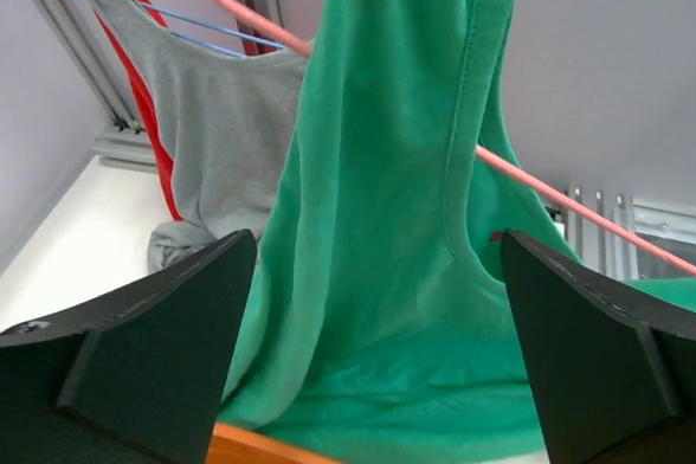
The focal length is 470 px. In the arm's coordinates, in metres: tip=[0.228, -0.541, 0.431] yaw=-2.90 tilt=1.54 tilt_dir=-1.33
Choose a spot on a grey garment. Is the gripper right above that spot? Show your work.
Grey garment: at (225, 108)
Spot straight below the gripper: (385, 424)
Gap right in the picture ≈ -0.149 m
Gap up in the picture ≈ 0.246 m
Picture right, in the arm's axes = (cos(yaw), sin(yaw)) = (cos(-2.90), sin(-2.90)) = (-0.971, -0.239)
Picture up, in the arm's axes = (-sin(yaw), cos(yaw)) = (0.239, -0.971)
Move = gap right × picture right + gap up × picture up = -0.149 × (-0.971, -0.239) + 0.246 × (0.239, -0.971) = (0.203, -0.203) m
Target = tip + move = (0.228, -0.541) + (0.203, -0.203) = (0.431, -0.744) m
Length of the move = √(0.203² + (-0.203)²) = 0.287 m
Lined up (within 0.02 m)? 0.287 ≥ 0.02, so no
